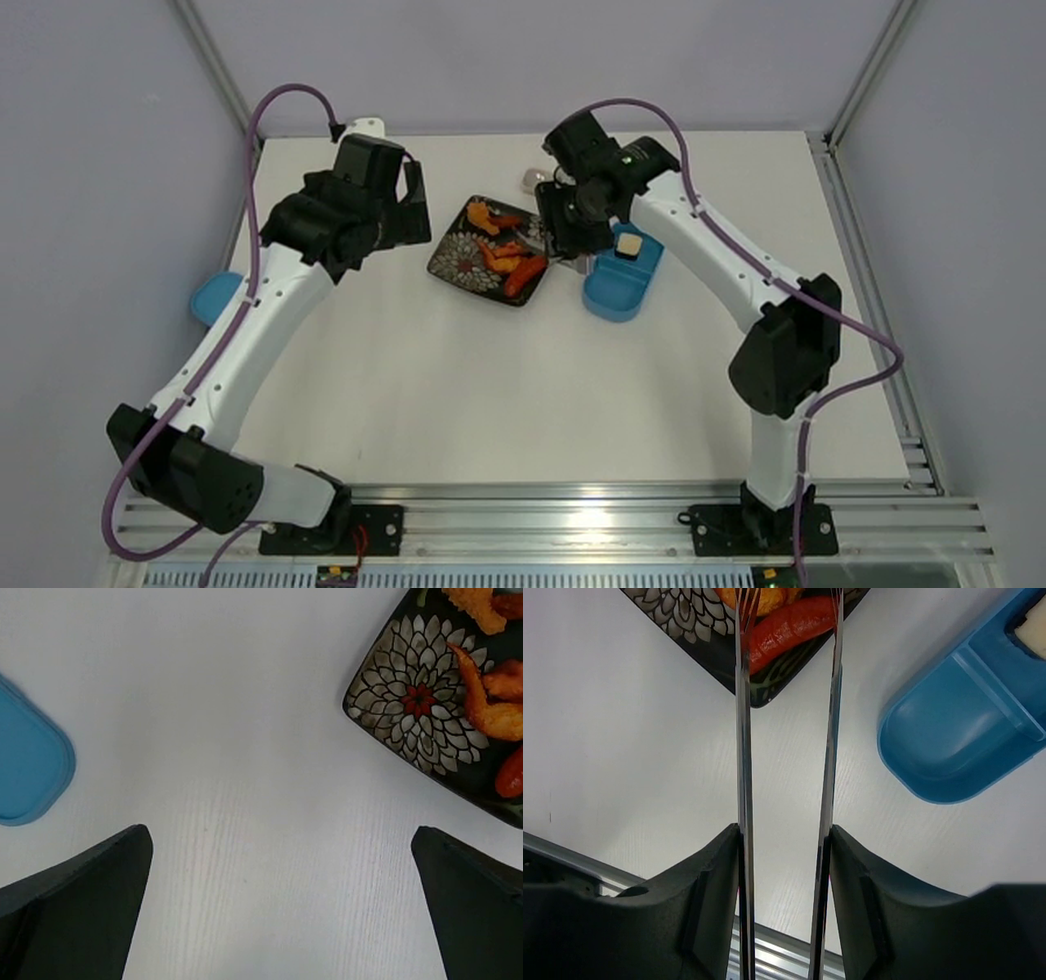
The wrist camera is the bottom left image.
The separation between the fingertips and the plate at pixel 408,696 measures 26.8 centimetres.
